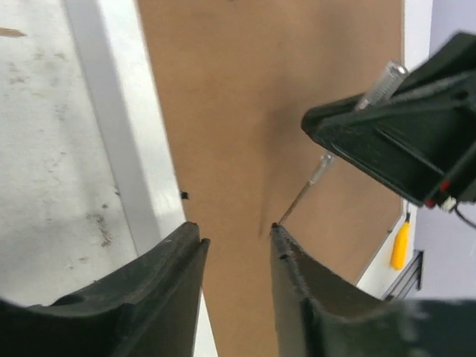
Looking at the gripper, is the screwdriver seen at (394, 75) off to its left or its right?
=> Right!
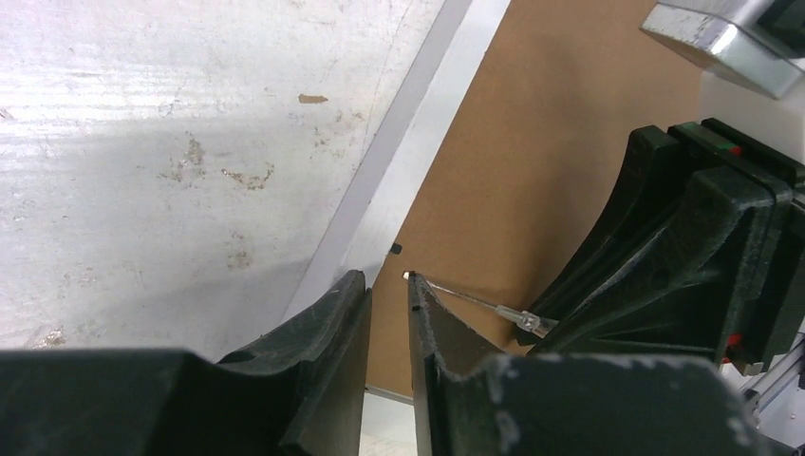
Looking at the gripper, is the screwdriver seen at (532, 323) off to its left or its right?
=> Right!
